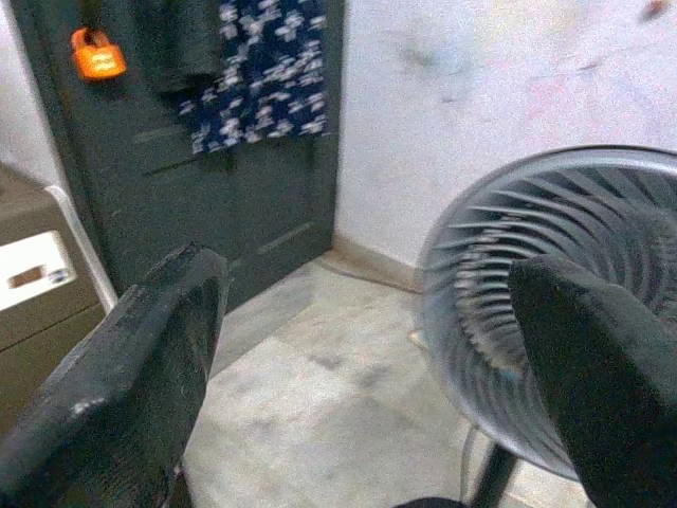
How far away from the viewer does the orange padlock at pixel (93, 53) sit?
I'd say 73.2 centimetres.
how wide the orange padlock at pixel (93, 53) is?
Best guess: 7.7 centimetres.
